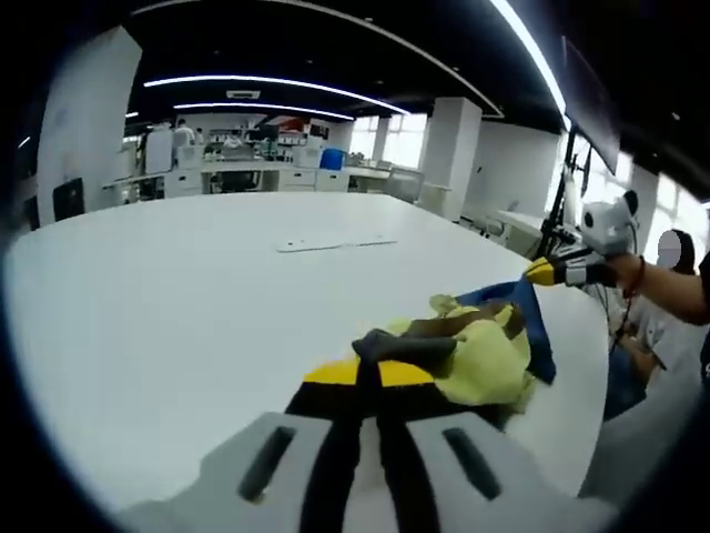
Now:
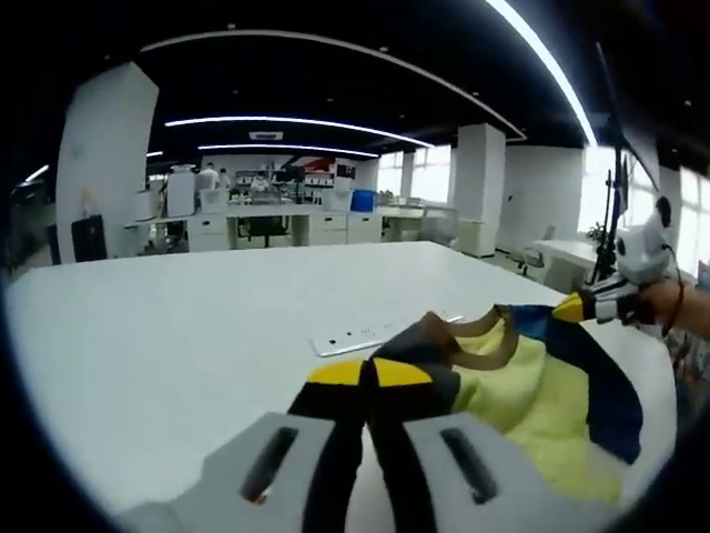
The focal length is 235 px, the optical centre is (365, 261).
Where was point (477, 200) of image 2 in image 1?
[446, 168]
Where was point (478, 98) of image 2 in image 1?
[459, 73]
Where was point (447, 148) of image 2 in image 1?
[423, 116]
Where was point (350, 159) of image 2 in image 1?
[325, 120]
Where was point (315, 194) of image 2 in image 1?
[287, 153]
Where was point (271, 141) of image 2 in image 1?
[247, 100]
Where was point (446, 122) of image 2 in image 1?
[424, 92]
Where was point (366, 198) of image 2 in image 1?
[336, 156]
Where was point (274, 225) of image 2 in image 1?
[246, 182]
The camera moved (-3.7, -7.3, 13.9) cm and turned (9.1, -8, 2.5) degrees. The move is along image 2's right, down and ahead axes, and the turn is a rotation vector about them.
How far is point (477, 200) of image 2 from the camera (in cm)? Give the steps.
Same point in image 1: (446, 168)
Lens distortion: too large to triangulate
Depth ≈ 395.3 cm
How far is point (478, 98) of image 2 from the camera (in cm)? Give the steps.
Same point in image 1: (459, 73)
Lens distortion: too large to triangulate
Depth ≈ 273.7 cm
